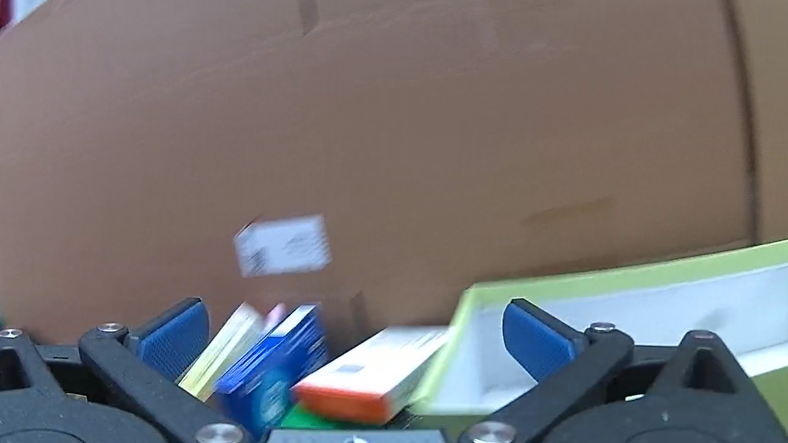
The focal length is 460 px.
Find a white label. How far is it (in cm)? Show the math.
Position in the image: (268, 247)
Opposite edges: (278, 220), (285, 273)
Span in the image = √((285 - 278)² + (273 - 220)²) = 53 px
Real span ≈ 4.6 cm
Depth = focal length · real span / span in the image = 460 · 4.6 / 53 = 39.9 cm
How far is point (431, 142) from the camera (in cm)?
33.6
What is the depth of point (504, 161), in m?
0.322
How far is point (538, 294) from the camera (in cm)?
31.0
